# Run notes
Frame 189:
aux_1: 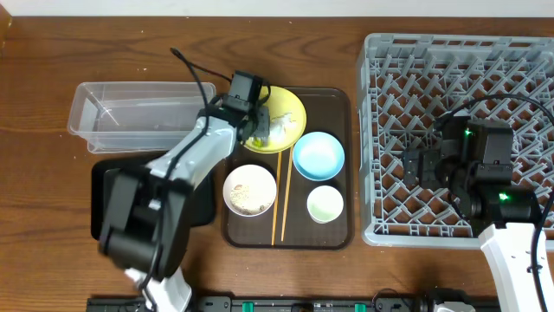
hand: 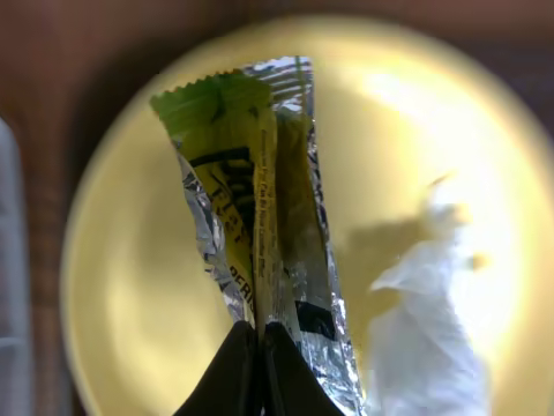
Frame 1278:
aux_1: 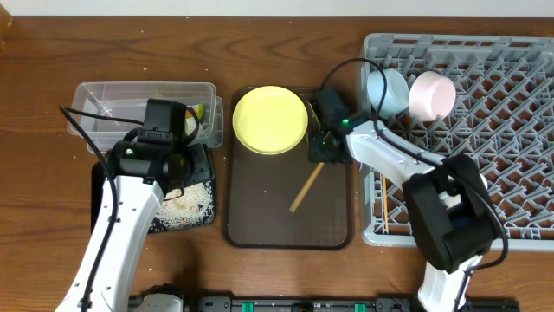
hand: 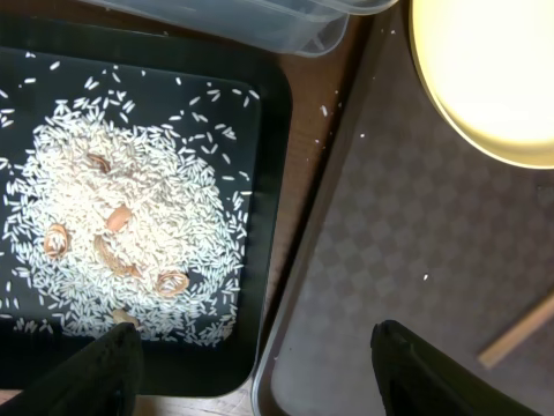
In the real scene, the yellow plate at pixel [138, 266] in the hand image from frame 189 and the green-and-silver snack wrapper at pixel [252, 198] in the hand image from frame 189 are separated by 6.8 cm, point to point.
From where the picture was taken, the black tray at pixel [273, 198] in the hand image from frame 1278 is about 21.5 cm away.
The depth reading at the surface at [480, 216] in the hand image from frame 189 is 16.0 cm.
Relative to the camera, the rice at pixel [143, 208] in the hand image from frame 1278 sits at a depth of 21.5 cm.
